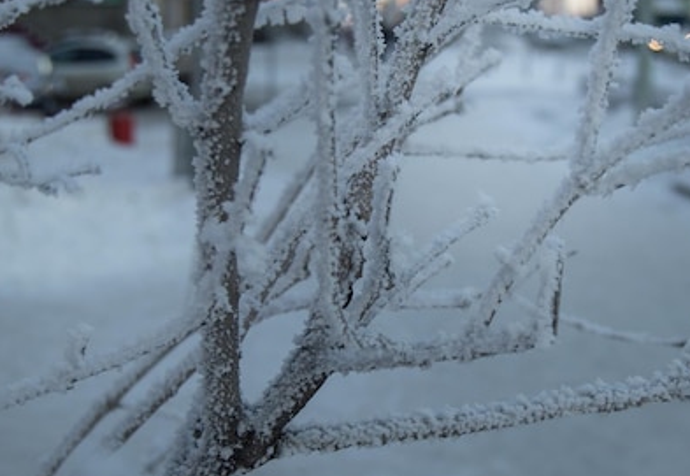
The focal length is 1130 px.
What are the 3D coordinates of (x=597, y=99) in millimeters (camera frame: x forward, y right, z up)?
(1309, 295, 162)

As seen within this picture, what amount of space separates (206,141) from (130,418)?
29.5 inches

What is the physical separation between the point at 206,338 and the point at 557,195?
17.0 inches

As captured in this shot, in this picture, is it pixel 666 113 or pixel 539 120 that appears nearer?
pixel 666 113

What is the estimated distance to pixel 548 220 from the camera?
1.30 meters

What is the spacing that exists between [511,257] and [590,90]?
0.71ft

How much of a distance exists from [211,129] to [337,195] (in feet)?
0.59

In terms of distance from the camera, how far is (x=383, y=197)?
1.38 metres

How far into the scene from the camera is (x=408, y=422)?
1395 mm

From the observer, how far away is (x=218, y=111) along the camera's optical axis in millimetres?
1120

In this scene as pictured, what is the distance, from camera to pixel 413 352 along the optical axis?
4.29 ft

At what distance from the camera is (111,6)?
36.4 m

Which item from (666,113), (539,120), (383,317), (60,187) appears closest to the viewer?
(666,113)

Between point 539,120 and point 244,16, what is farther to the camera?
point 539,120

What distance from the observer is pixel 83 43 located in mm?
26373

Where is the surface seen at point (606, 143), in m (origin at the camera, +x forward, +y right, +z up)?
(1.31, 0.31, 0.11)

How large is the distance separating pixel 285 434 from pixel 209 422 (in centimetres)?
11

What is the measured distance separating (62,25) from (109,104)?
132ft

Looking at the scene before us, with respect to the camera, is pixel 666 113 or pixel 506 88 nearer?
pixel 666 113

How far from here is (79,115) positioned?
6.10ft

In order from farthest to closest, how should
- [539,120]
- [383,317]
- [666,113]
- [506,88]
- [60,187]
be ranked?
[506,88] > [539,120] > [383,317] > [60,187] > [666,113]

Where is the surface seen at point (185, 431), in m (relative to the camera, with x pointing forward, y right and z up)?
(1.41, -0.20, -0.24)

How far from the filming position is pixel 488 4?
1.47m
